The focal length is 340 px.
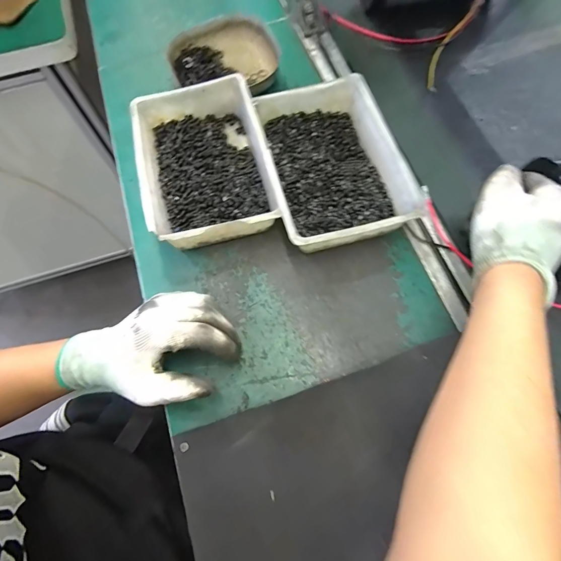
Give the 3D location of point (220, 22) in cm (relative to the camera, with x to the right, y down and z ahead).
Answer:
(-8.5, -36.6, 47.7)

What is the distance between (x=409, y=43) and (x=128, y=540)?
0.69 metres

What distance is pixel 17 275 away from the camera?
3.310 ft

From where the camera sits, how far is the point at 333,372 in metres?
0.33

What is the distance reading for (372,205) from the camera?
0.37m

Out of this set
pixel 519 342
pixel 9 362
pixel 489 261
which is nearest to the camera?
pixel 519 342

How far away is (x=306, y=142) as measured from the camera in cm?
40.3

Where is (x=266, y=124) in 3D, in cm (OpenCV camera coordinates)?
(-1.7, -19.3, 41.7)

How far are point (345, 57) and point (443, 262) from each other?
13.33 inches

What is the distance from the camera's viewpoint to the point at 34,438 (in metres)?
0.35

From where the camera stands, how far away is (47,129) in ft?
2.09

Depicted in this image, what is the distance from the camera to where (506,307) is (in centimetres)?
24.2

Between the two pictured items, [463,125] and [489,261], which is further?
[463,125]

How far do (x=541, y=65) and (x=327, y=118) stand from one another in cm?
31.8

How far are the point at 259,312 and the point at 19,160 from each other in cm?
64.5

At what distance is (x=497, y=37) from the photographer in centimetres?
48.6

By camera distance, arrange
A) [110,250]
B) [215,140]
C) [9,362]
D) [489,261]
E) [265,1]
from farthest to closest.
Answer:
[110,250] > [265,1] > [215,140] > [9,362] > [489,261]

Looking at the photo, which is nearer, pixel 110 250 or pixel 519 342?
pixel 519 342

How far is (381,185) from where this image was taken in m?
0.38

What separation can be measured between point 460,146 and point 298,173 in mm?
221

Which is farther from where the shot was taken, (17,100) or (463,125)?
(17,100)

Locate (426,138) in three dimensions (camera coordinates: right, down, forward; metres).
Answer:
(0.191, -0.185, 0.439)

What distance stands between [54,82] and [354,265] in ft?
1.97
